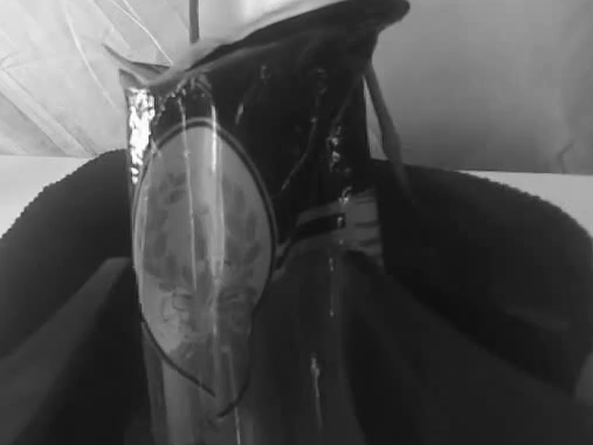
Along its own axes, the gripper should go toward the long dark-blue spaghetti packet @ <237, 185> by 0.2 centimetres to the right and 1.4 centimetres up.
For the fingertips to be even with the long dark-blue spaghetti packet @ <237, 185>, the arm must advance 3.2 centimetres.
